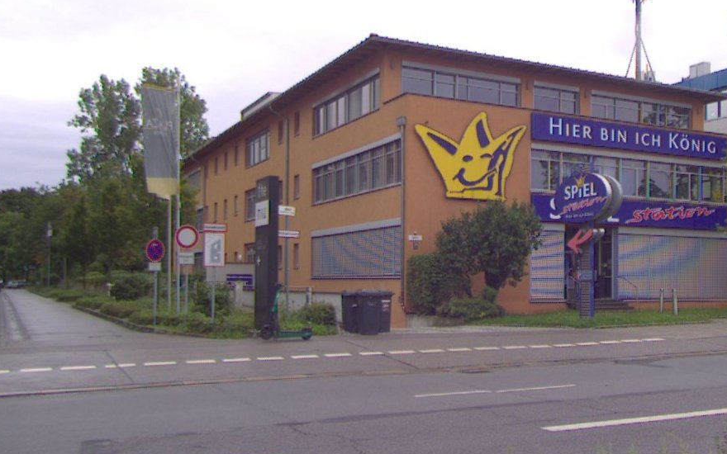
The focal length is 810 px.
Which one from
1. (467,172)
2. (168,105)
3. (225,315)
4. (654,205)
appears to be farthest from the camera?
(654,205)

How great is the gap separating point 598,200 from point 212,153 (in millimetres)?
39068

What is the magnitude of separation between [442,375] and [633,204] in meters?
23.3

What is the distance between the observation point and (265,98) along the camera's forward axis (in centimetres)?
4264

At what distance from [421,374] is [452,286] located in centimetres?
1437

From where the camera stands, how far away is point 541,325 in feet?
69.5

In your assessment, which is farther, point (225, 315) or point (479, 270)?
point (479, 270)

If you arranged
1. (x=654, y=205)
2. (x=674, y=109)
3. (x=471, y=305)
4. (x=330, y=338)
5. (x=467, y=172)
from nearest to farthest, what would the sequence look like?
(x=330, y=338)
(x=471, y=305)
(x=467, y=172)
(x=654, y=205)
(x=674, y=109)

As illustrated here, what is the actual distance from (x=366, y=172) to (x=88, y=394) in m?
22.4

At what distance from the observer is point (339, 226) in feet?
117

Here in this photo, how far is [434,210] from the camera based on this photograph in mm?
30361

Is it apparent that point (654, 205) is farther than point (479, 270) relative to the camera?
Yes

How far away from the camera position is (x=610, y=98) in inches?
1449

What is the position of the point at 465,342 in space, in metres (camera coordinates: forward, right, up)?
(17.82, 2.28, -2.45)

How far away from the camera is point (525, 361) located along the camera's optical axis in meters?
15.6

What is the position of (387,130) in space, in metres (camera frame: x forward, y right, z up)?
(31.27, 0.95, 3.53)

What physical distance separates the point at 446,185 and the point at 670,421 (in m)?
22.3

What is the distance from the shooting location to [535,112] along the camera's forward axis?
32.2 meters

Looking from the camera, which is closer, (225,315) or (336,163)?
(225,315)

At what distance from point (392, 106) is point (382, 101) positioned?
0.96 metres

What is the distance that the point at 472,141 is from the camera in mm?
31036

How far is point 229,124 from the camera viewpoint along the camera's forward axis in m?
51.0

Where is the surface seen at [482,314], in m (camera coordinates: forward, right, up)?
(25.56, 3.78, -2.65)
